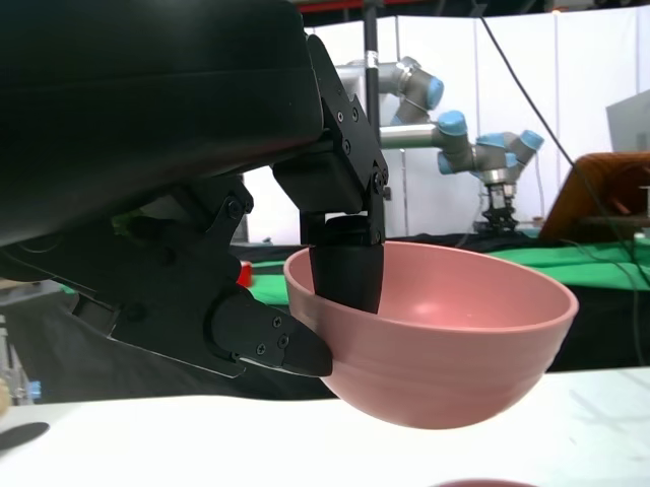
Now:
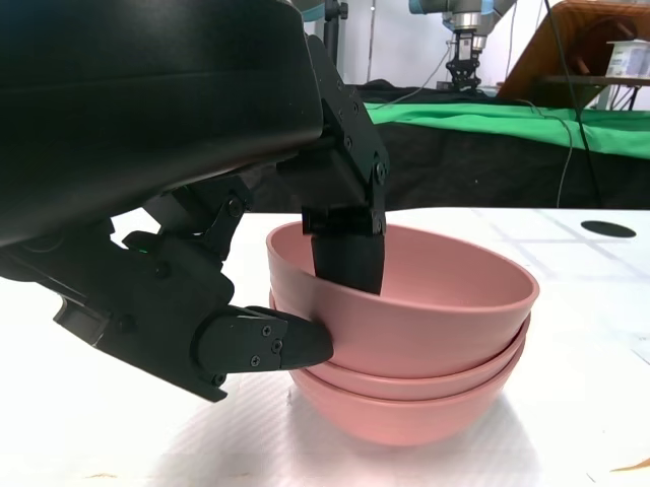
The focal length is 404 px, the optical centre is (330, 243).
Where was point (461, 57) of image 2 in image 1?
[496, 206]
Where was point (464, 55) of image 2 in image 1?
[498, 204]
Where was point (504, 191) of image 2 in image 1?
[573, 340]
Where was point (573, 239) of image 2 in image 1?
out of view
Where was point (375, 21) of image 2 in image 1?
[407, 178]
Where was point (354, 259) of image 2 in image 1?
moved
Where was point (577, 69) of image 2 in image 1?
[616, 209]
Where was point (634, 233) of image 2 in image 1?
out of view
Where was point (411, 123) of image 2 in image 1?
hidden
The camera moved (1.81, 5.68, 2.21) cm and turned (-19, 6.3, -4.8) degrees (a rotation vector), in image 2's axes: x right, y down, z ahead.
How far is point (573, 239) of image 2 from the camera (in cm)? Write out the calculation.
Same point in image 1: out of view, so can't triangulate
Depth by eye ≈ 46.9 cm
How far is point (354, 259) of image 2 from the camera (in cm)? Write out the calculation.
Same point in image 1: it moved, so can't triangulate
Depth by eye ≈ 13.9 cm
